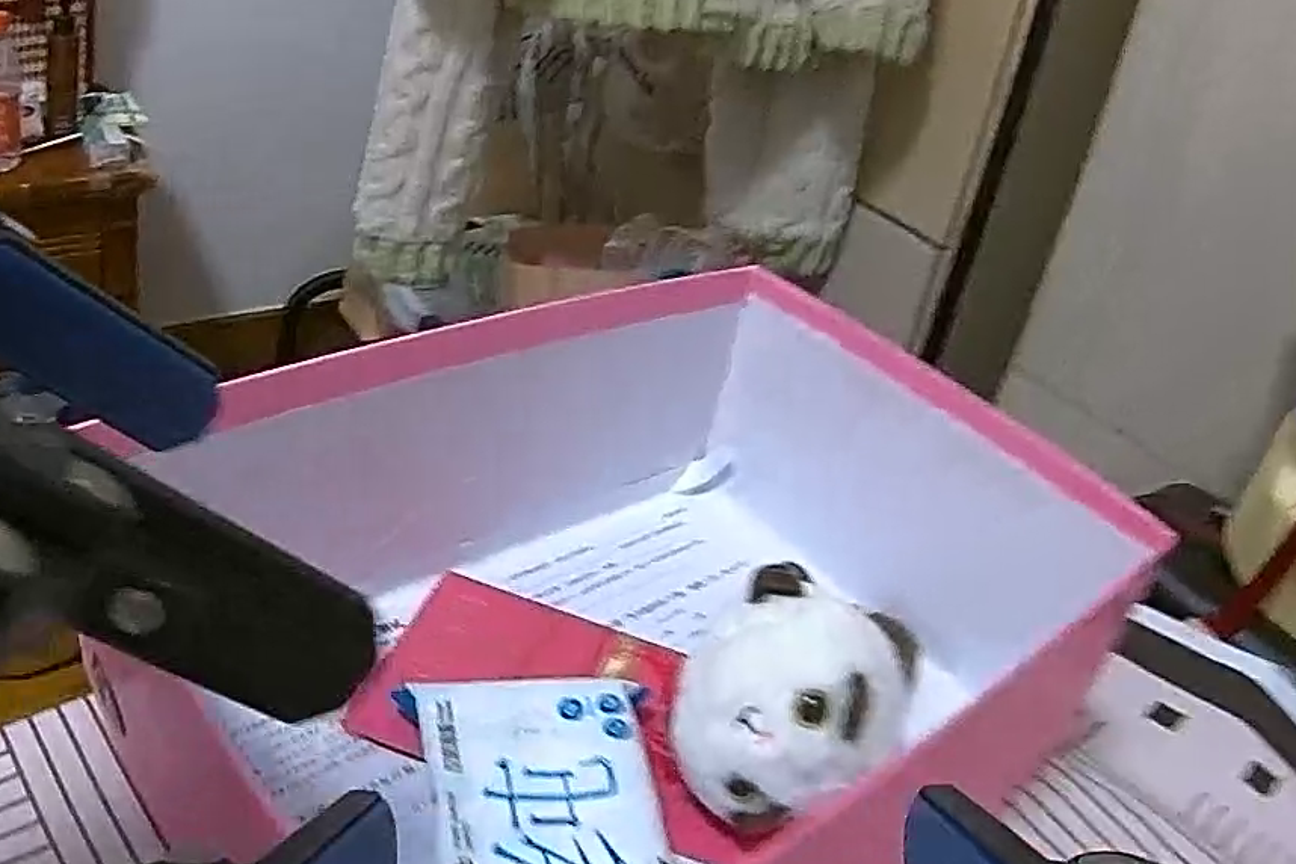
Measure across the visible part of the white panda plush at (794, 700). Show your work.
Physical span ≈ 8.1 cm
Edge pixels: (726, 829), (851, 594)
Apparent span = √((851 - 726)² + (829 - 594)²) = 266 px
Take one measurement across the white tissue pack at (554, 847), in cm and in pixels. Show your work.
Physical span ≈ 6.6 cm
Edge pixels: (434, 857), (666, 839)
Apparent span = √((666 - 434)² + (857 - 839)²) = 233 px
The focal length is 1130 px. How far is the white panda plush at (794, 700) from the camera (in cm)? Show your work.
Depth = focal length · physical span / apparent span = 1130 · 8.1 / 266 = 34.4 cm
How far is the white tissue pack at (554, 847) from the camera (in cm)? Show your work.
Depth = focal length · physical span / apparent span = 1130 · 6.6 / 233 = 32.0 cm
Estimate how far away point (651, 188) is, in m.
1.47
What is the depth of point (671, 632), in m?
0.42
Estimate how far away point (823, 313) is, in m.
0.43
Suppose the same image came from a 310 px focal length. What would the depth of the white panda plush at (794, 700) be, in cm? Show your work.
Depth = focal length · physical span / apparent span = 310 · 8.1 / 266 = 9.4 cm
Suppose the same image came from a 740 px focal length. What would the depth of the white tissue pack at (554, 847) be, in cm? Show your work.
Depth = focal length · physical span / apparent span = 740 · 6.6 / 233 = 21.0 cm
